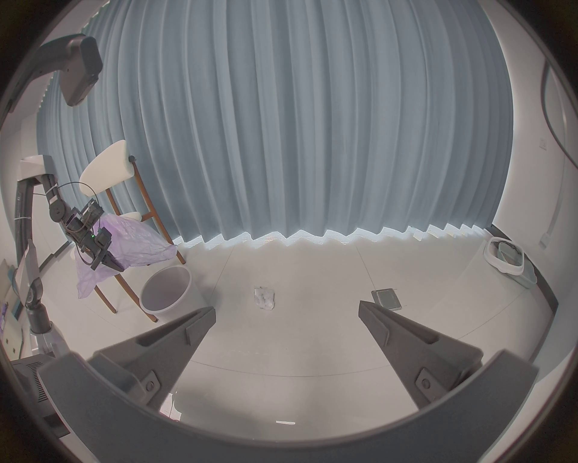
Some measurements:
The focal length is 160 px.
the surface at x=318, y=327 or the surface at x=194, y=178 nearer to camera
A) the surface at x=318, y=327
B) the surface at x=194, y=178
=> A
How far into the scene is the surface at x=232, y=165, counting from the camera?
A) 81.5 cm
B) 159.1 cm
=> A
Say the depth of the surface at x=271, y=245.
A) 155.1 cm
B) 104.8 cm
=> B
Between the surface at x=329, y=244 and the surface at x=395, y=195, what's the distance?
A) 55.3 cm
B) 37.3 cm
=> A
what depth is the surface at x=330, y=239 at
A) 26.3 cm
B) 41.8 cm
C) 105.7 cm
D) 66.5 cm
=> C
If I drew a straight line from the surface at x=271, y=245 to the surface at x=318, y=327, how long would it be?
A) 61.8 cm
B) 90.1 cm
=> A
